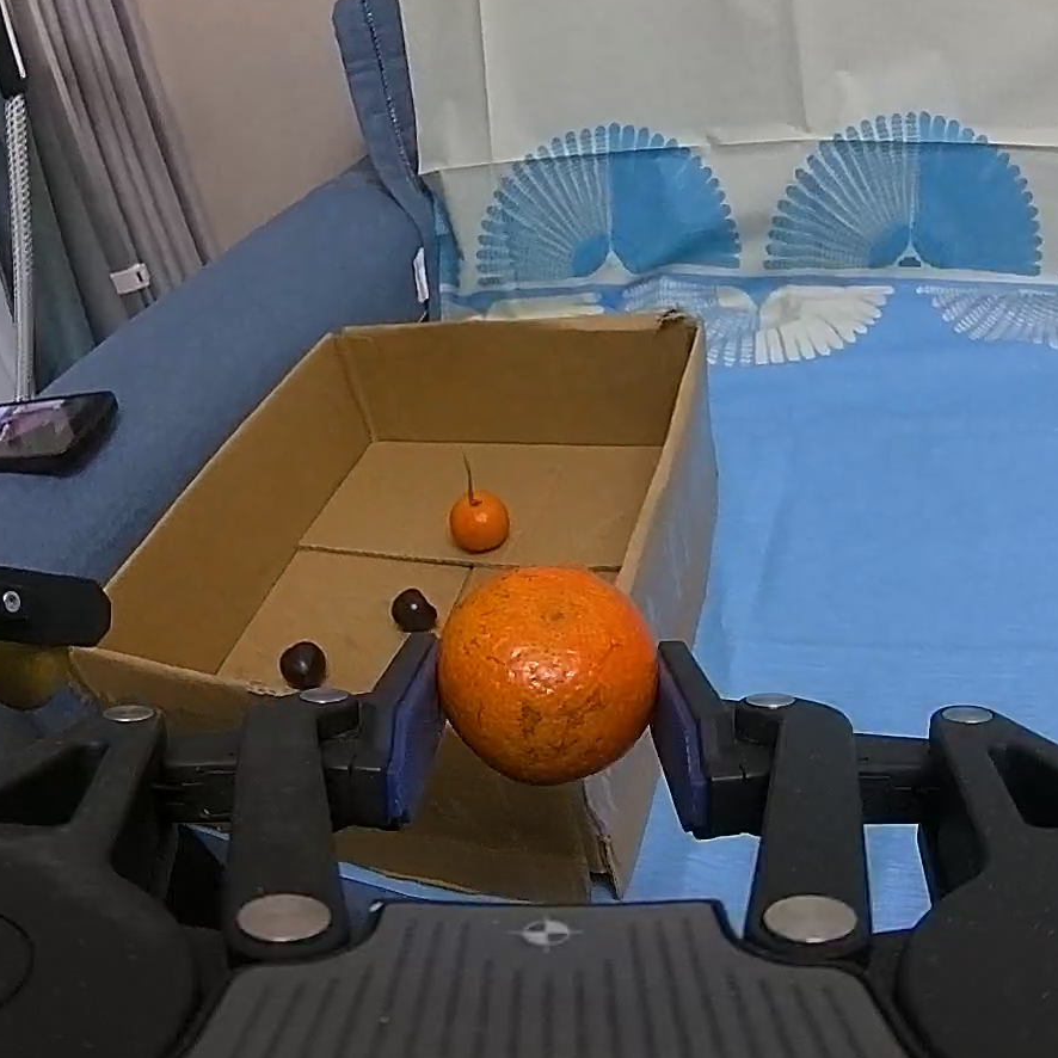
Q1. If every pixel's x is replaced by the image width minus x, which side of the black phone does the plain orange fruit at x=547, y=659 land on, left or right?
A1. left

Q2. Shifting the black phone which way, right or left in the camera view, would widen the horizontal gap between it and the plain orange fruit at x=547, y=659?
A2. left

Q3. If this photo were flipped upside down, would the plain orange fruit at x=547, y=659 appear above the black phone?
A3. yes

Q4. A robot ignoring depth compares the image sizes of the plain orange fruit at x=547, y=659 and the black phone. Would it overestimate or underestimate the true size of the plain orange fruit at x=547, y=659 relative to the black phone?
A4. overestimate

Q5. Which half of the photo, right or left, would you crop off to keep the part of the cardboard box at x=315, y=514?
A5. right

Q6. In a left-right mirrored copy of this photo, which side shows the cardboard box at x=315, y=514, right or left?
A6. right

